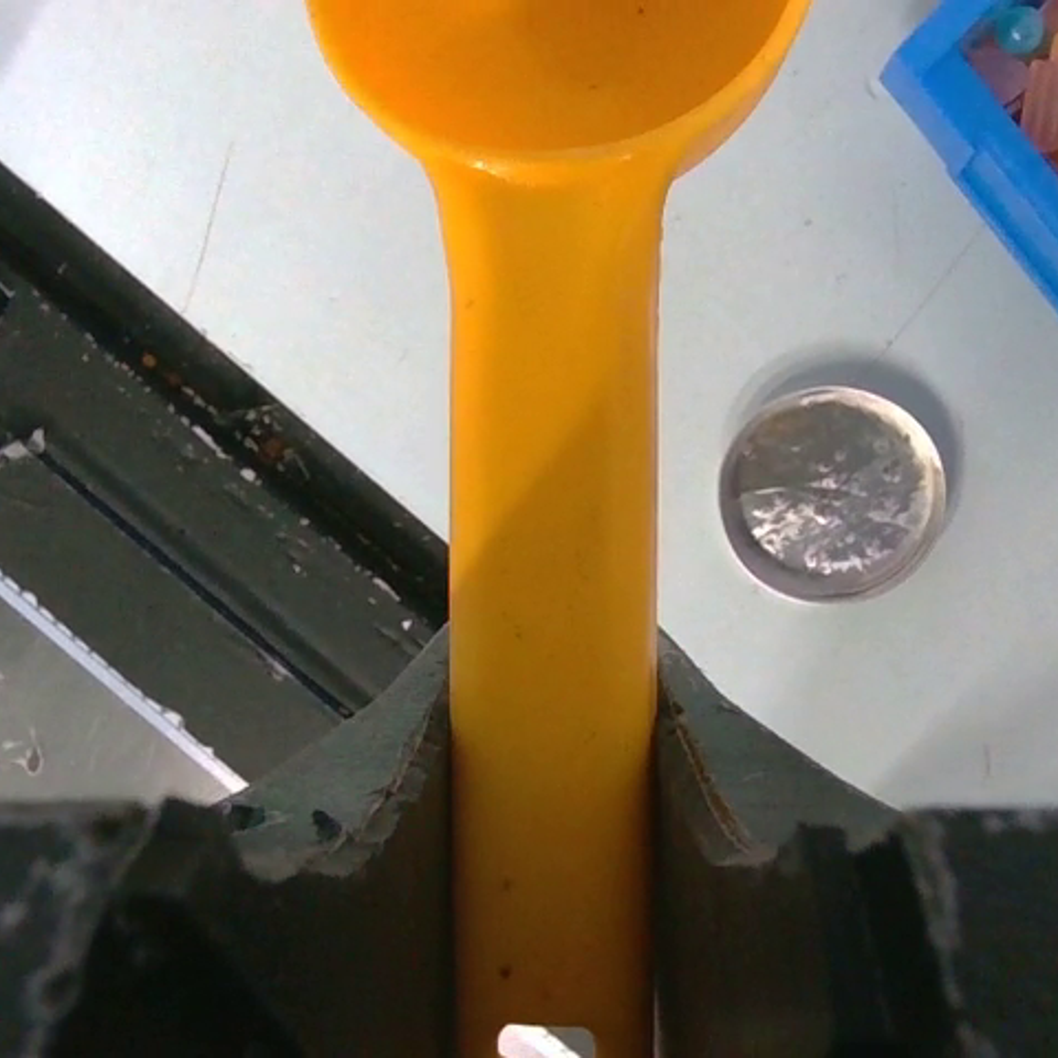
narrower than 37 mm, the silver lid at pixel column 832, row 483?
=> No
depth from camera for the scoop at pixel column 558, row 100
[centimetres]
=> 9.6 cm
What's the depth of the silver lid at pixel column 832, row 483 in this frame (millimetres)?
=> 377 mm
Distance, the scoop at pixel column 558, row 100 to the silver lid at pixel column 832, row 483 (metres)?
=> 0.303 m
